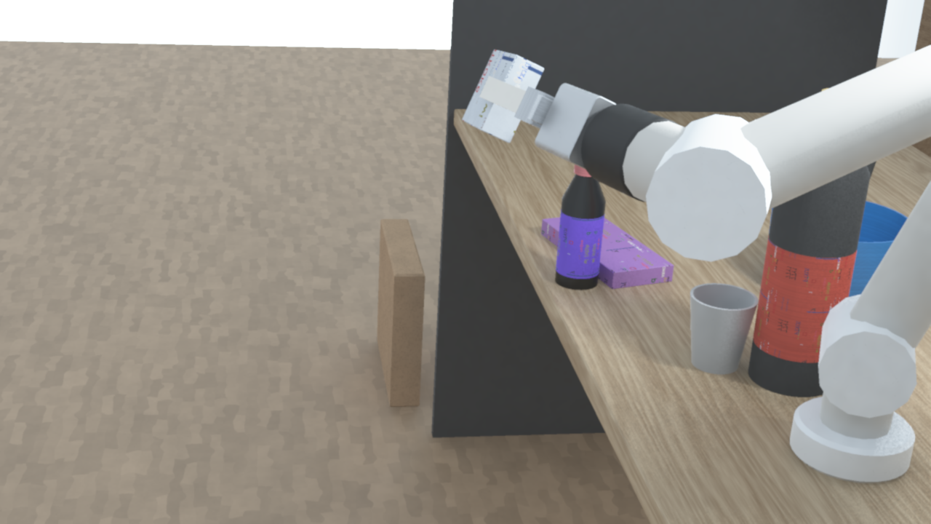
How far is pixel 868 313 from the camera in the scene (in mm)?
1131

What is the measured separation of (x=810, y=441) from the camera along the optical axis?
3.841ft

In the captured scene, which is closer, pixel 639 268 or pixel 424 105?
pixel 639 268

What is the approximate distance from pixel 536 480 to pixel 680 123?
718mm

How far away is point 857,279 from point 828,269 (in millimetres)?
254

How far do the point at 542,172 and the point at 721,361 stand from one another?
0.682 metres

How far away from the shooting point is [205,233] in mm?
3486

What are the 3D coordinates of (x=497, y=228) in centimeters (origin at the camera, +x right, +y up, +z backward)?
(6.1, 6.2, -237.8)

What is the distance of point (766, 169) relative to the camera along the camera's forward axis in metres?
0.902

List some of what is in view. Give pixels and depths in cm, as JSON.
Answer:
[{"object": "cup", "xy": [720, 326], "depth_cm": 132.1}, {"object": "box", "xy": [492, 112], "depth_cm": 115.5}]

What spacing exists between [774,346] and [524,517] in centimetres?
107.1

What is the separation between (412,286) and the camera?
8.317ft

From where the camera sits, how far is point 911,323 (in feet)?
3.660

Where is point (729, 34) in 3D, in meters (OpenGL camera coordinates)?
(0.477, 0.411, -2.299)

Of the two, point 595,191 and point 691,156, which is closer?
point 691,156

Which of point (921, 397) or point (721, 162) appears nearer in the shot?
point (721, 162)

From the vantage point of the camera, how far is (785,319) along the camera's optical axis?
1286 millimetres

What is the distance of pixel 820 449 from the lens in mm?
1162
